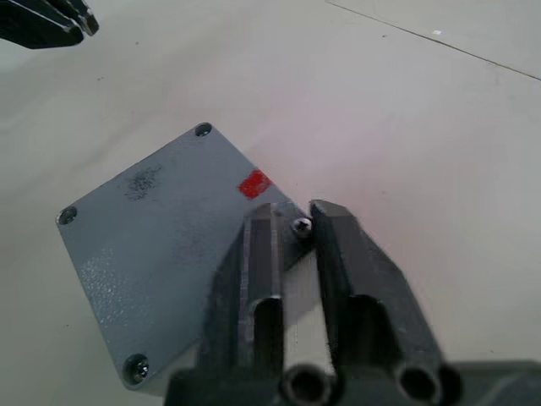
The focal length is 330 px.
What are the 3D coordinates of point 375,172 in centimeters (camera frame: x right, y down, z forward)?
(5.3, -1.5, 17.1)

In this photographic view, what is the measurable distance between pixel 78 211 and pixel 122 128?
0.409 feet

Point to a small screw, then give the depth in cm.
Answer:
(302, 226), 10.4 cm

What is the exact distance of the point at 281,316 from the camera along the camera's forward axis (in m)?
0.066

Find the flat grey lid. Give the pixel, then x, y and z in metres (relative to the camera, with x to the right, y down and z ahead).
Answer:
(161, 227), at (-0.038, 0.009, 0.112)

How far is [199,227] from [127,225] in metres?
0.027

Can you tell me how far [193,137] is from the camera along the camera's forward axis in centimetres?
13.9

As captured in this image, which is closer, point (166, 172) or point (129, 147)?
point (166, 172)

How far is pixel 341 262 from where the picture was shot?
0.068 meters

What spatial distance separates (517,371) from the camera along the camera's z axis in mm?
52

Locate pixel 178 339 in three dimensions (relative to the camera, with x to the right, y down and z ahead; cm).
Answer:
(-2.6, 3.8, 9.1)

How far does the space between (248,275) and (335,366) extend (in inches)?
1.05

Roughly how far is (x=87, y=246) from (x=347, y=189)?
11.8 cm

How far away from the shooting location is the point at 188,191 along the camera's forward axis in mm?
120

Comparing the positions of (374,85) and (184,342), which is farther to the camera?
(374,85)

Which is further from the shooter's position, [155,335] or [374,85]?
[374,85]

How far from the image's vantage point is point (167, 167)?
129 millimetres

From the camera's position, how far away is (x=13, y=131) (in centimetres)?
26.0

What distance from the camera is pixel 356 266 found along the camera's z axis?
0.067 m
